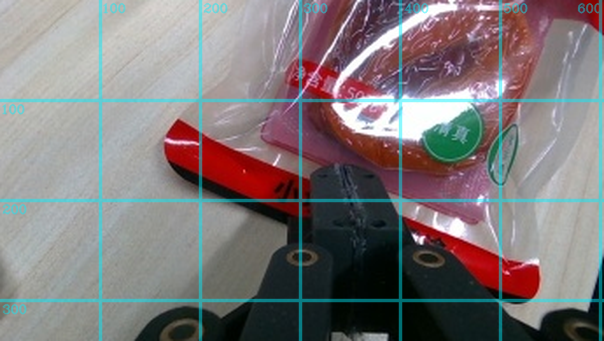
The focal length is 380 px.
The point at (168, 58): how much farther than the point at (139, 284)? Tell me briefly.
Around 0.8in, I think.
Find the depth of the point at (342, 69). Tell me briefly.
4.0in, roughly.
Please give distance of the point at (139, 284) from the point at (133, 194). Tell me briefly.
approx 1.0in
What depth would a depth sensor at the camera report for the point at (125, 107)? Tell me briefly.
Depth: 4.5in.
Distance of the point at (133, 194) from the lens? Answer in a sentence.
Its depth is about 4.2in.
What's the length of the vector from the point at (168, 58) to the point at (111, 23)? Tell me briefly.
Roughly 0.8in.
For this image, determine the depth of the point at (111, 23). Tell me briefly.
Roughly 4.8in from the viewpoint.
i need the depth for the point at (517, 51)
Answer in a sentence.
I'd say 4.1in.
